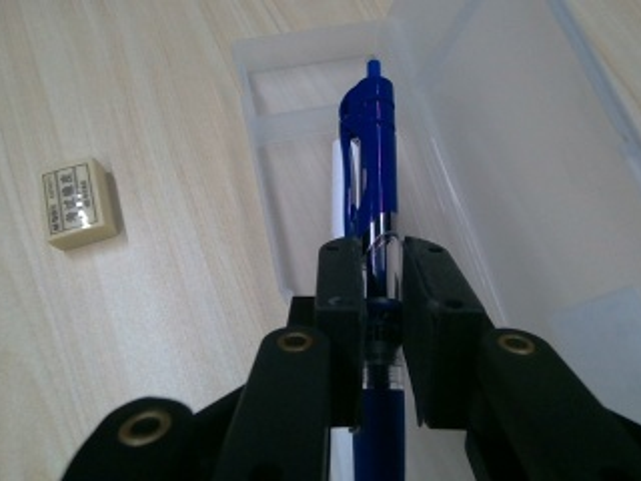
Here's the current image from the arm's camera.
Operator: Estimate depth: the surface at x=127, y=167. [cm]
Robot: I'd estimate 19.3 cm.
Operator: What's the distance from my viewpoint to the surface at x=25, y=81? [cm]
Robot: Around 20.7 cm.
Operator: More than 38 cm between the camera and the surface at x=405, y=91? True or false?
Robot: False
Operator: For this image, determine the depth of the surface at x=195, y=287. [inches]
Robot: Roughly 6.9 in from the viewpoint.
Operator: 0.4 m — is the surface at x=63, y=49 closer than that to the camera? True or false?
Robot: True
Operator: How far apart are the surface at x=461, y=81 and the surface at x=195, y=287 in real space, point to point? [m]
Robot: Around 0.131 m, point to point.
